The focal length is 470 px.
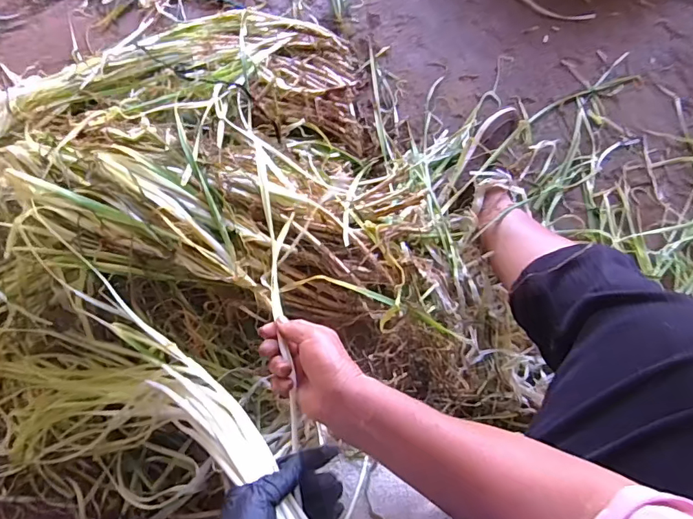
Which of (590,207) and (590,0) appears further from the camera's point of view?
(590,0)

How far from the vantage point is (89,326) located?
0.620 m

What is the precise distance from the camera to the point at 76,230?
1.947 feet

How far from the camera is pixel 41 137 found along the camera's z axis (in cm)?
65.2

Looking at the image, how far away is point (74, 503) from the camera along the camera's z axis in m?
0.648

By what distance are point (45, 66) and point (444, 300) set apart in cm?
91.3

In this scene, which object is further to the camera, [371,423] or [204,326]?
[204,326]

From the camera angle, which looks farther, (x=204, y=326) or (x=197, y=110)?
(x=197, y=110)

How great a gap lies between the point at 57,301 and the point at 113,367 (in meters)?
0.118

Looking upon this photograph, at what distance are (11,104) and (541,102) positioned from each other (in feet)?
3.128

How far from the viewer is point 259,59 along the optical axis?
0.756 m

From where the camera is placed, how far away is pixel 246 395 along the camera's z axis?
586 mm

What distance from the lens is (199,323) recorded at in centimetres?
59.4

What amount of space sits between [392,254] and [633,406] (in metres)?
0.301

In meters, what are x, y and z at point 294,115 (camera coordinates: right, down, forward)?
(-0.088, -0.239, 0.774)

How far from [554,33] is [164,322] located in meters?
0.994

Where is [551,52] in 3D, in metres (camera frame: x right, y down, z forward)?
(0.437, -0.445, 1.034)

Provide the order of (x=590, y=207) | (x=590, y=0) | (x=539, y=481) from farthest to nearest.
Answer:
(x=590, y=0), (x=590, y=207), (x=539, y=481)

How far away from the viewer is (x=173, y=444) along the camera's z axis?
0.635 m

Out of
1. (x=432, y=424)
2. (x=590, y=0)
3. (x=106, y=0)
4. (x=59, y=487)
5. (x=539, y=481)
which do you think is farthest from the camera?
(x=590, y=0)

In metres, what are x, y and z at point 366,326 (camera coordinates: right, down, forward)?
(0.026, 0.091, 0.640)

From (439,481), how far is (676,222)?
755 mm

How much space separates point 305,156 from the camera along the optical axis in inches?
29.41
